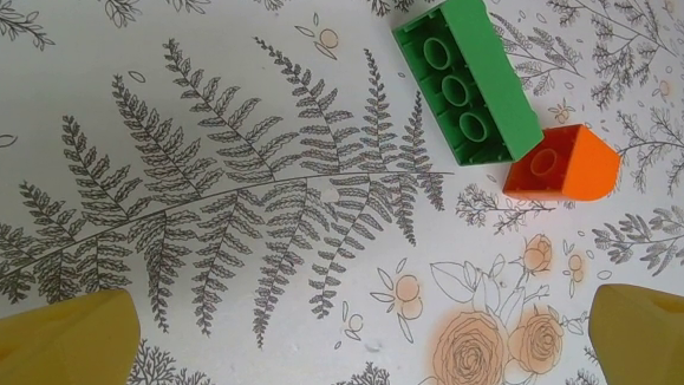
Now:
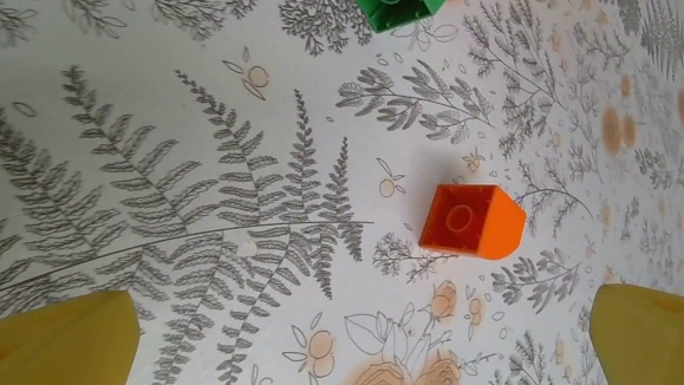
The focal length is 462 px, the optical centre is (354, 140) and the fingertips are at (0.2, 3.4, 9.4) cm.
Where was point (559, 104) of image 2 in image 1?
[665, 49]
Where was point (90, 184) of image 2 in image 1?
[191, 137]
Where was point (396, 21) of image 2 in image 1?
out of view
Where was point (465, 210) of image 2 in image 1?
[549, 153]
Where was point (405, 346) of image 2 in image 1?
[498, 297]
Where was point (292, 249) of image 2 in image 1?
[373, 197]
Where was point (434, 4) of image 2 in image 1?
out of view
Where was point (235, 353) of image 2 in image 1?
[325, 289]
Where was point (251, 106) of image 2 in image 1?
[323, 66]
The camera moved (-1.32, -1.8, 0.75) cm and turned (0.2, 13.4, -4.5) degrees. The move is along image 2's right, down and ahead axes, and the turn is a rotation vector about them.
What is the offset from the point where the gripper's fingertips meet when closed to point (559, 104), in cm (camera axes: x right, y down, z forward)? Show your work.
Same point in image 1: (665, 49)
Lens distortion: small, but there's too little parallax to triangulate reliably
Estimated depth ≈ 30.8 cm
Right of the camera = (x - centre x) × depth / focal length = (559 - 354) × 30.8 / 462 = 13.7 cm
Down from the camera = (y - centre y) × depth / focal length = (104 - 140) × 30.8 / 462 = -2.4 cm
Offset = (right, down, depth) - fingertips = (13.7, -2.4, 30.8) - (0.2, 3.4, 9.4) = (13.5, -5.8, 21.4) cm
Between the fingers? no
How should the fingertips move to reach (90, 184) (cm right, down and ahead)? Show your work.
Same point in image 1: (191, 137)
Lens distortion: small
Corrected for the turn = (191, 137) rotated by (-0.2, -13.4, 4.5) degrees = (57, 119)
Shift in y = 119 - 184 = -65 px
Pixels from centre = 119 - 140 = -21 px
Depth = (focal length × move down - pixels from centre × move ahead) / shift = (462 × (-1.8) - (-21) × 0.75) / (-65) = (-831.6 - (-15.75)) / (-65) = -815.85 / (-65) = 12.6 cm
Right of the camera = (x - centre x) × depth / focal length = (90 - 354) × 12.6 / 462 = -7.2 cm
Down from the camera = (y - centre y) × depth / focal length = (184 - 140) × 12.6 / 462 = 1.2 cm
Offset = (right, down, depth) - fingertips = (-7.2, 1.2, 12.6) - (0.2, 3.4, 9.4) = (-7.4, -2.2, 3.2) cm
Between the fingers? no
